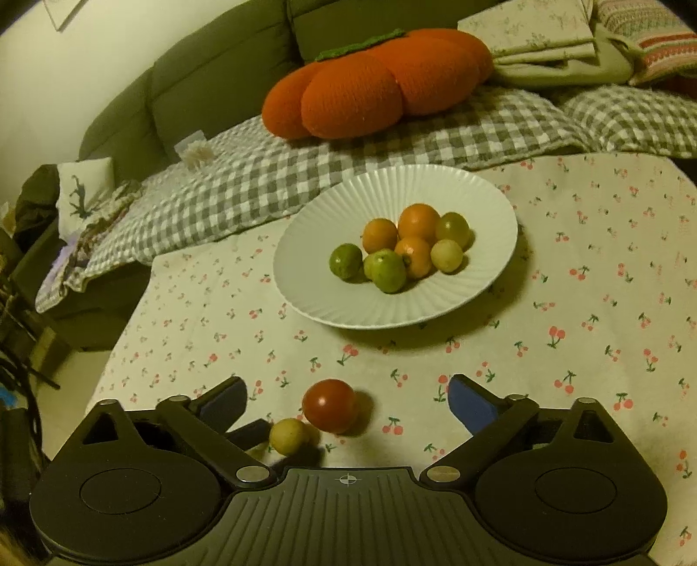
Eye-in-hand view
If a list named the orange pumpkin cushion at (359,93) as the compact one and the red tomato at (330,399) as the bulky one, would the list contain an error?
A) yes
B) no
A) yes

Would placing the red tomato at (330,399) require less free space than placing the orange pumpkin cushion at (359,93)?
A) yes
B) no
A) yes

